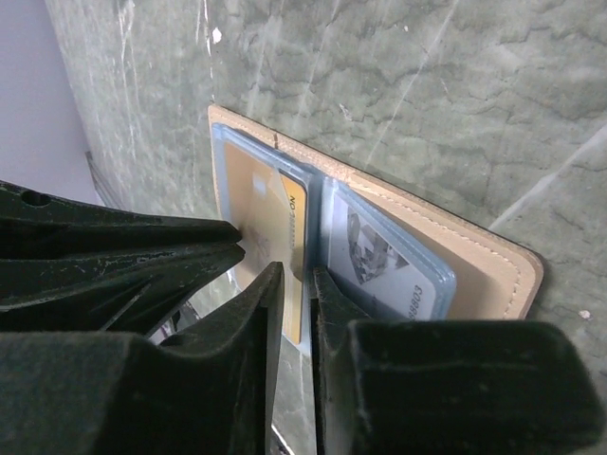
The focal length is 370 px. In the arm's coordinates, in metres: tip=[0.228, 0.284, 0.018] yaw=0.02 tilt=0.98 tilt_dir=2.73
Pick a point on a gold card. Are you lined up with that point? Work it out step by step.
Gold card: pixel (266, 206)
Where the gripper would land if lowered vertically: (302, 266)
Gap right in the picture ≈ -0.019 m
Gap up in the picture ≈ 0.020 m
Picture right, in the arm's axes = (cos(yaw), sin(yaw)) = (cos(0.02), sin(0.02)) = (1.000, 0.020)
Picture up, in the arm's axes = (-sin(yaw), cos(yaw)) = (-0.020, 1.000)
Move = gap right · picture right + gap up · picture up = -0.019 · (1.000, 0.020) + 0.020 · (-0.020, 1.000) = (-0.019, 0.020) m
Goal = tip + move = (0.228, 0.284) + (-0.019, 0.020) = (0.209, 0.304) m
Length of the move = √((-0.019)² + 0.020²) = 0.028 m
Lined up (within 0.02 m)? 0.028 ≥ 0.02, so no
